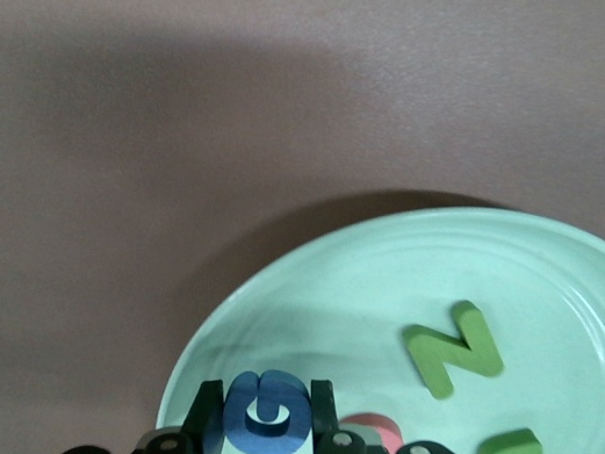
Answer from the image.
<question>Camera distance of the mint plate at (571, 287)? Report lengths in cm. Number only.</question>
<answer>16.2</answer>
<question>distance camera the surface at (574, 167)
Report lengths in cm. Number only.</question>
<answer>15.4</answer>
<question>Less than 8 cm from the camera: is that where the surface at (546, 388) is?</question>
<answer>no</answer>
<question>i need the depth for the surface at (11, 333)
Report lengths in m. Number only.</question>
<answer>0.166</answer>
